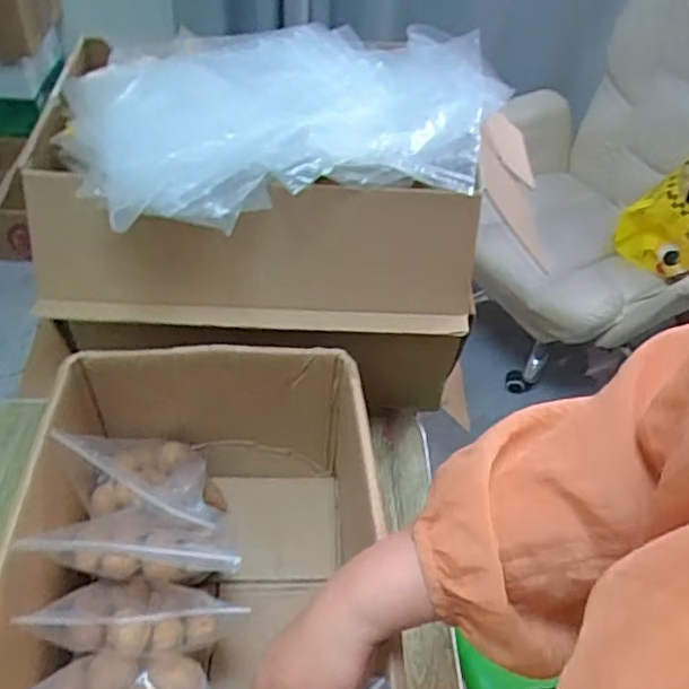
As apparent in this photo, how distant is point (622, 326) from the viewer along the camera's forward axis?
4.855 feet

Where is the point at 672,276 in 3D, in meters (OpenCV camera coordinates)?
(0.720, -0.150, 1.471)

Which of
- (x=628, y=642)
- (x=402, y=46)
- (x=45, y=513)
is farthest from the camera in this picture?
(x=402, y=46)

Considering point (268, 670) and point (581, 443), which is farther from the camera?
point (268, 670)

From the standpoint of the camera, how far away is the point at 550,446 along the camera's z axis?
1.224 feet

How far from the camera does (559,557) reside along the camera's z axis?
360 millimetres

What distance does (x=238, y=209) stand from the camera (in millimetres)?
539

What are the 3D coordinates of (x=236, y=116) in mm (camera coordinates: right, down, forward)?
(-88, -186, 549)

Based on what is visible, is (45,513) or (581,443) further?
(45,513)

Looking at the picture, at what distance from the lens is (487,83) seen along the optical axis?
643 mm

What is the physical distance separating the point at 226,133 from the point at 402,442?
383 millimetres

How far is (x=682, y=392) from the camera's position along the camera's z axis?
314 mm

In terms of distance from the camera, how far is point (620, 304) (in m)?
1.481

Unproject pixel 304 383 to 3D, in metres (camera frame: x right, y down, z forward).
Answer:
(-0.036, 0.035, 0.600)

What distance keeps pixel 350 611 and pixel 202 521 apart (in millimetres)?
191

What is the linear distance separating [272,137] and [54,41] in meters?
1.211

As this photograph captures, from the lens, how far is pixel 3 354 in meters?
1.582

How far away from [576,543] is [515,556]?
0.033 metres

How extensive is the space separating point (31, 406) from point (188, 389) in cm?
23.8

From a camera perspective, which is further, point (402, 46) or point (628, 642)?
point (402, 46)

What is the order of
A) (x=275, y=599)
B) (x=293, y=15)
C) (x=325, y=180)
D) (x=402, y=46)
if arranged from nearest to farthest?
(x=325, y=180)
(x=275, y=599)
(x=402, y=46)
(x=293, y=15)

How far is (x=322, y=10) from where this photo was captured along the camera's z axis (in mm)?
1416

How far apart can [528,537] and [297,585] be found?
30.7 cm
